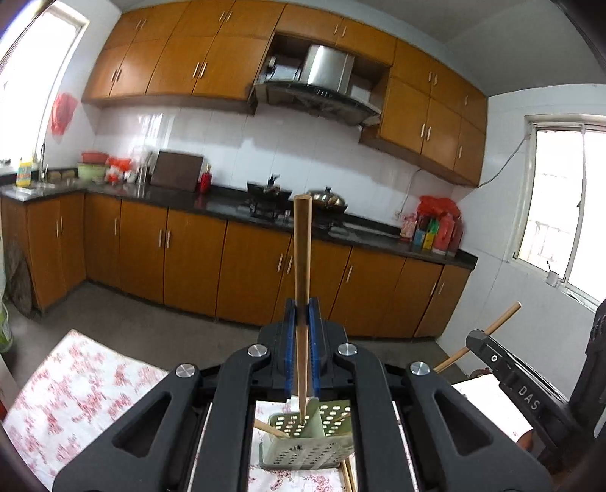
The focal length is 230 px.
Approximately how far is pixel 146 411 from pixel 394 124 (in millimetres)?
1751

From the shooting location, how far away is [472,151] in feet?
4.905

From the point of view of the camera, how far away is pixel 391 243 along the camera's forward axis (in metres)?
1.588

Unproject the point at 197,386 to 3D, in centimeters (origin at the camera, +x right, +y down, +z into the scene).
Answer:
(-3.5, 4.6, 6.1)

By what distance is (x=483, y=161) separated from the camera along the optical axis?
153.0 centimetres

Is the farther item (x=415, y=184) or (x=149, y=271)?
(x=415, y=184)

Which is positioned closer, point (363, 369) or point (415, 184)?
point (363, 369)

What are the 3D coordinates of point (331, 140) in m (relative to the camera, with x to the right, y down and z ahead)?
(0.231, -0.839, 1.712)

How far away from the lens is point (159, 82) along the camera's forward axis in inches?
42.89

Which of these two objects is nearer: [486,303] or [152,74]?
[152,74]

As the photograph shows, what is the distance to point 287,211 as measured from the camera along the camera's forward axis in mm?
1482

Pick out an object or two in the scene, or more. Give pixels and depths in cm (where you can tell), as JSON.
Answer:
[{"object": "wooden chopstick", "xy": [302, 265]}, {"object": "open green perforated utensil basket", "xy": [309, 447], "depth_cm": 19.4}]

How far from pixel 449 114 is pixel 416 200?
858mm

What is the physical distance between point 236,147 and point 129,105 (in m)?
1.128

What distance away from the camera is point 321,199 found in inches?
57.95

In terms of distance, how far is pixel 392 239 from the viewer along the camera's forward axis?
1747 millimetres

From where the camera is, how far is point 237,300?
1.390 metres

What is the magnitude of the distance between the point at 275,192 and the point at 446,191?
169.3 centimetres
